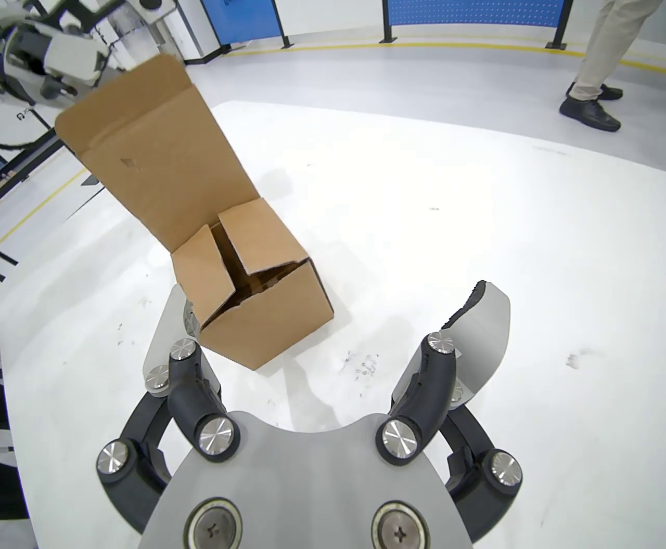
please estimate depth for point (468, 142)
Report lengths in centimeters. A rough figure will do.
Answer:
About 28 cm
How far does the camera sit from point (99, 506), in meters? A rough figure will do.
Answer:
About 0.17 m
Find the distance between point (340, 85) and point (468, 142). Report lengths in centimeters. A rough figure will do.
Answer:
About 213 cm
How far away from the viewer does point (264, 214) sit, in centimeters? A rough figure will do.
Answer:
About 18 cm
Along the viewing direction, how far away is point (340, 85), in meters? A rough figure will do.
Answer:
About 1.96 m
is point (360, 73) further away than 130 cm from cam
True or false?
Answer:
True
